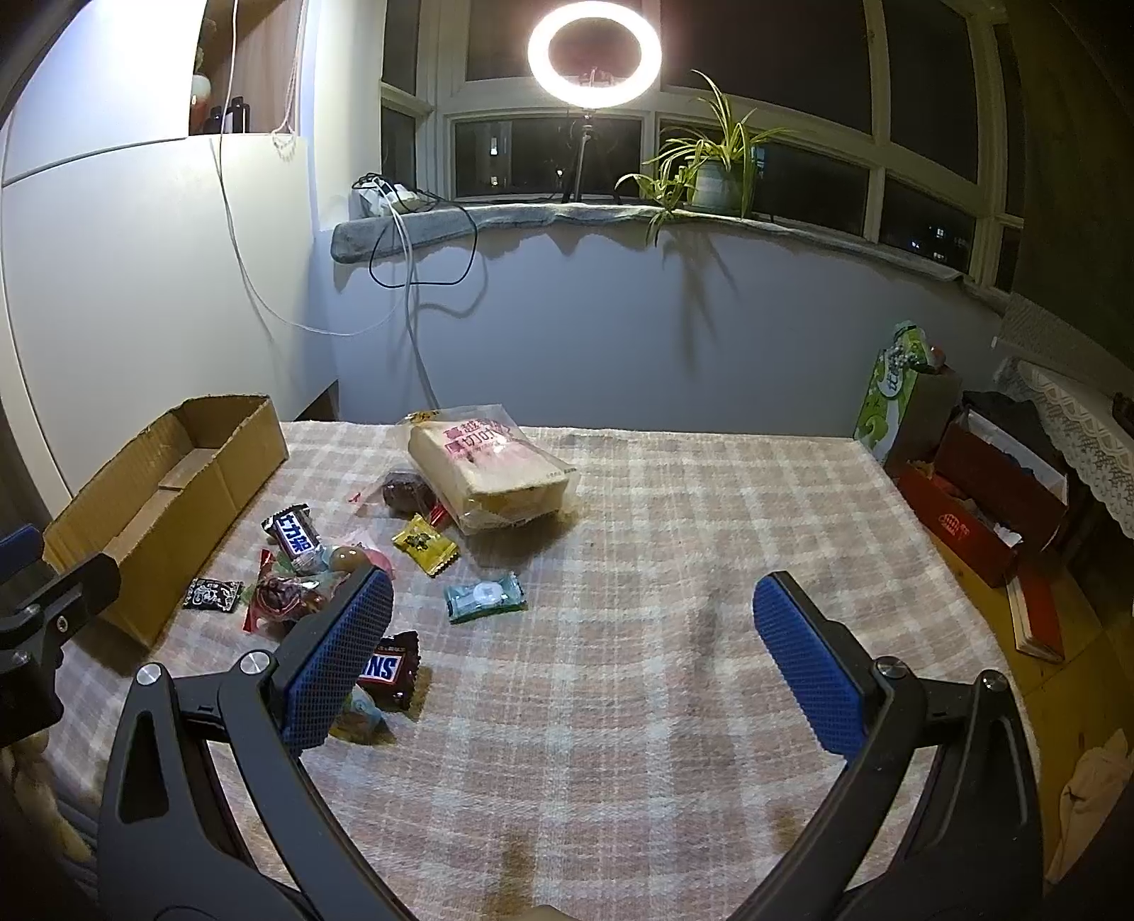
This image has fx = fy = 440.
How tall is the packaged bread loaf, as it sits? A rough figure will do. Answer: 6 centimeters
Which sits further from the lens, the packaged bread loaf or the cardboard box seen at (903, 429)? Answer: The cardboard box
